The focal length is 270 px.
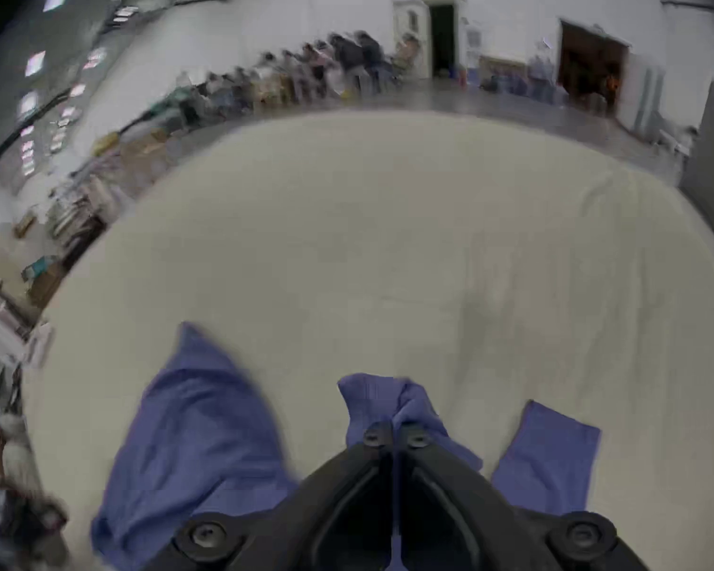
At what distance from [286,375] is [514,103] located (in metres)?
5.272

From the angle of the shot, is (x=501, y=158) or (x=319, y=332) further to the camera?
(x=501, y=158)

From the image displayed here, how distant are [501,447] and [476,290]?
0.170 m

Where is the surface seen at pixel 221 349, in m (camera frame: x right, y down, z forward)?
(-0.160, 0.071, 0.286)

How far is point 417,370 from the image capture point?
9.22 inches

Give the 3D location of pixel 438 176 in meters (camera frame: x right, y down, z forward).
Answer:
(0.147, -0.210, 0.469)

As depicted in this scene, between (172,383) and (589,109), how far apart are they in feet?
26.140

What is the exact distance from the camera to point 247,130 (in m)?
1.106

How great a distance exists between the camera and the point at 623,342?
19.7 centimetres

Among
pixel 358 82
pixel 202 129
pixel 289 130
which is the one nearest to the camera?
pixel 289 130

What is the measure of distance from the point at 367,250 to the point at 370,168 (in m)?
0.261

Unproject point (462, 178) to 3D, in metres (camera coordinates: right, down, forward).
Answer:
(0.191, -0.204, 0.455)

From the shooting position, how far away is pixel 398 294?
0.970 ft

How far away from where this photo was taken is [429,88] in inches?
166.20

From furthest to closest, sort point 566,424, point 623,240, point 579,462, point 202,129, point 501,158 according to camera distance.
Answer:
1. point 202,129
2. point 501,158
3. point 623,240
4. point 566,424
5. point 579,462

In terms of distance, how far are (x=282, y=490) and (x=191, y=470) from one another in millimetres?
102

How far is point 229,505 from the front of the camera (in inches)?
4.88

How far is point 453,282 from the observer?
294 millimetres

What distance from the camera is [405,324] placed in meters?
0.269

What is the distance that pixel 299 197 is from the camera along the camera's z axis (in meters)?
0.484

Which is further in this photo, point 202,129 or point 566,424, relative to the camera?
point 202,129

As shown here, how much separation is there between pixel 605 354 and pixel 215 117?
7487mm
